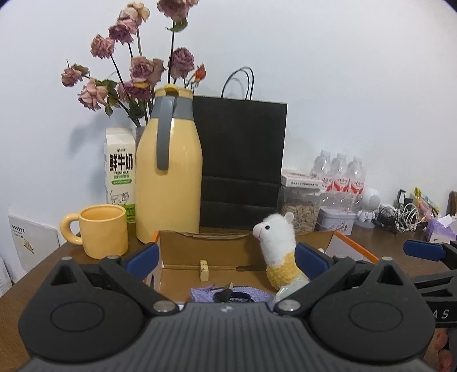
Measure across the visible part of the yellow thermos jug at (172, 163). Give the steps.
True size ≈ 13.0 cm
Opposite edges: (136, 162), (202, 164)
Apparent size = √((202 - 136)² + (164 - 162)²) = 66 px
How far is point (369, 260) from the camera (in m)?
0.272
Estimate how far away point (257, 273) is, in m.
0.346
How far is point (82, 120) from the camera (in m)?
0.586
